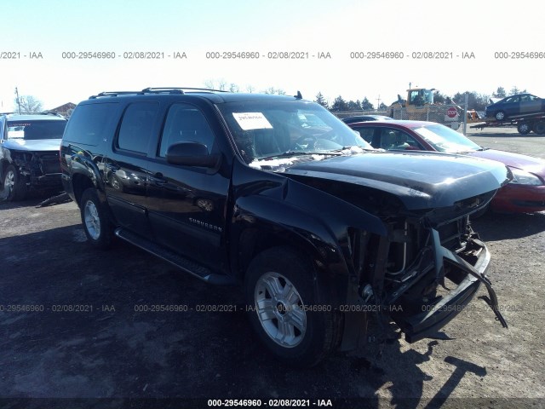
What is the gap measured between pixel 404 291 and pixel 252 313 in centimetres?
121

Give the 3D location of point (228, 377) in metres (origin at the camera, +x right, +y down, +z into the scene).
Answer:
(-0.32, 1.25, 2.87)

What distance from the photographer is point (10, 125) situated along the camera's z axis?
9.59 metres

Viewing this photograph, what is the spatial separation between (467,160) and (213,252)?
7.45 feet

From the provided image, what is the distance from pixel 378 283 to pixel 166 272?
302 centimetres

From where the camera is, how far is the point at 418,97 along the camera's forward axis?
2767 centimetres

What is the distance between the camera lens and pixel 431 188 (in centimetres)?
244

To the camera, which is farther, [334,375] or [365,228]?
[334,375]

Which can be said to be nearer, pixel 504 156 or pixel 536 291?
pixel 536 291

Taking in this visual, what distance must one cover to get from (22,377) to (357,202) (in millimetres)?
2746

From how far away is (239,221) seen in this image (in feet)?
10.3

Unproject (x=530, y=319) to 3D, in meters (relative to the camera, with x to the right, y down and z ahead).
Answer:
(2.30, 1.02, 3.54)

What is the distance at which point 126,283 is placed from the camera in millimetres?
4531

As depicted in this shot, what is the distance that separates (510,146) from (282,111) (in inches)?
709

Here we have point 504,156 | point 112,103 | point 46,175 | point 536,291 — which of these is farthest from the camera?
point 46,175

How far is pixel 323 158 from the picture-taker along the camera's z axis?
3.43 meters

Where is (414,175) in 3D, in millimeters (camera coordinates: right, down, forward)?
(959, -199, 2682)

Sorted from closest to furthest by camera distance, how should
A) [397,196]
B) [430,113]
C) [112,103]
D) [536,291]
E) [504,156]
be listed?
1. [397,196]
2. [536,291]
3. [112,103]
4. [504,156]
5. [430,113]

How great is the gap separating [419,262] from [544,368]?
129 centimetres

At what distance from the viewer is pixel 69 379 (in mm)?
2891

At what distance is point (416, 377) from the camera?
2.83 meters

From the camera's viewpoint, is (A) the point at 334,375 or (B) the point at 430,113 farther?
(B) the point at 430,113

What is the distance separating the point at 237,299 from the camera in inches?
161
